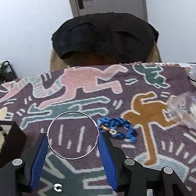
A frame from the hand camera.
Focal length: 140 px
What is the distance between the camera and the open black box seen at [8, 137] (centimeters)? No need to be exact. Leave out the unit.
21
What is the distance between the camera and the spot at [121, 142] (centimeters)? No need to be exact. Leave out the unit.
25
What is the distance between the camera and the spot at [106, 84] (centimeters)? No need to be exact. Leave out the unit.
40
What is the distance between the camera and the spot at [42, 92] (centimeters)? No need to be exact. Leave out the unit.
40
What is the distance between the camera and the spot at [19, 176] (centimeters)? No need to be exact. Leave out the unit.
6
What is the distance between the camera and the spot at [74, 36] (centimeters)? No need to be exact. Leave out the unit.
54
